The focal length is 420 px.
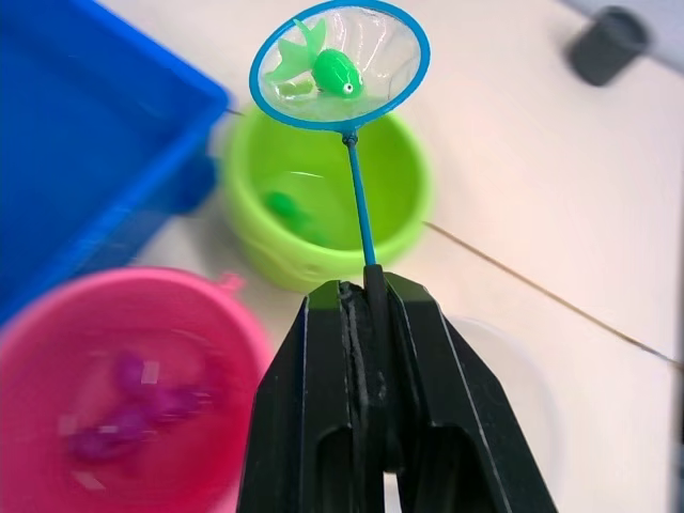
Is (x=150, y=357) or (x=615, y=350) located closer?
(x=150, y=357)

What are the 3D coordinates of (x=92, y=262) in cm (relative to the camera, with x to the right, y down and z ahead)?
(-11.2, 0.4, 18.5)

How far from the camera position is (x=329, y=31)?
179 millimetres

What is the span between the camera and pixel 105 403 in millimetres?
199

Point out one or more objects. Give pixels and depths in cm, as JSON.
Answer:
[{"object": "fish", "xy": [332, 72], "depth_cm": 17.7}]

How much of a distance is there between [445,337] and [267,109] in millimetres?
137

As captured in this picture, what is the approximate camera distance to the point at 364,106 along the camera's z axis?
0.170 meters

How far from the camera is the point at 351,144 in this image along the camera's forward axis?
0.165 metres

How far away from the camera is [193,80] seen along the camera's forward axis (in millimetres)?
227

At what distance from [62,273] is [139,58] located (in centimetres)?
13.5

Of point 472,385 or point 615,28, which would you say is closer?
point 472,385

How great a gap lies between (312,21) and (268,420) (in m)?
0.173

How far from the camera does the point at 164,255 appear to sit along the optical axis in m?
0.249

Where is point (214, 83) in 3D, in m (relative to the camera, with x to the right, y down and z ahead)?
(-0.071, -0.093, 0.228)

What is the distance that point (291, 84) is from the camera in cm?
18.0

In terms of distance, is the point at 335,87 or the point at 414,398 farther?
the point at 335,87

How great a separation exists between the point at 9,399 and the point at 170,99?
17.1cm

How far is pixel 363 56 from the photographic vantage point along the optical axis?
178 mm
